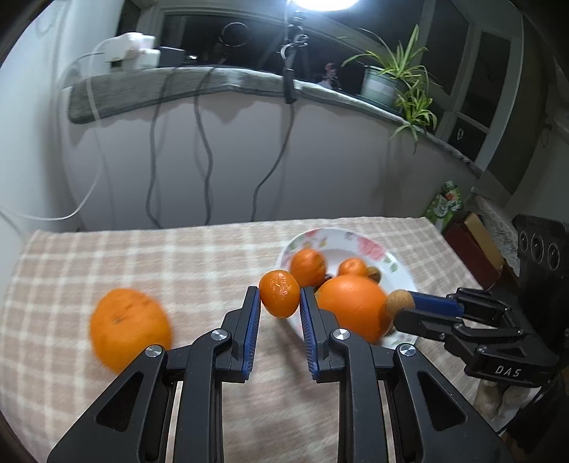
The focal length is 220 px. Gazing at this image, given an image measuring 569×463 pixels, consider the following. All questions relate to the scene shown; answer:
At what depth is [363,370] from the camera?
0.191ft

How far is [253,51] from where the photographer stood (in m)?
0.350

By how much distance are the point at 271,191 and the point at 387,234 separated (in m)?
0.273

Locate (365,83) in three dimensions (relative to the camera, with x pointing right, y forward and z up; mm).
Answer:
(240, 471, 434)

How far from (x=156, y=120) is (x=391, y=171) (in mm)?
614

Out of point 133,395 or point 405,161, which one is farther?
point 405,161

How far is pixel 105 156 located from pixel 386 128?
63.5 cm

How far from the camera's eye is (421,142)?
0.524 m

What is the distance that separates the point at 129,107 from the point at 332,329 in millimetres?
418

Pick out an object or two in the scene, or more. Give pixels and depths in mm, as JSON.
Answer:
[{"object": "small tangerine", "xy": [279, 293], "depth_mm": 117}, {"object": "bench", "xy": [177, 256], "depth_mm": 230}, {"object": "big orange", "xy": [130, 328], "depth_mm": 114}]

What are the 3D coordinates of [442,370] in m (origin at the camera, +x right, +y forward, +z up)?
(0.201, 0.177, -0.166)

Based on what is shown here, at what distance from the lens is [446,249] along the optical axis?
1.277 ft

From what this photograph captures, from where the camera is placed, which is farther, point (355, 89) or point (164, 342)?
point (355, 89)

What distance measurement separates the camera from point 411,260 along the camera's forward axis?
1.082 feet

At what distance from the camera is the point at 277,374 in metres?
0.165

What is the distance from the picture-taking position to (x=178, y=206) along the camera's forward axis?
1.448ft

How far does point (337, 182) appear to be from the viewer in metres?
0.541

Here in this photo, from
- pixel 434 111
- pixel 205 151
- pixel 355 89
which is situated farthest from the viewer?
pixel 434 111
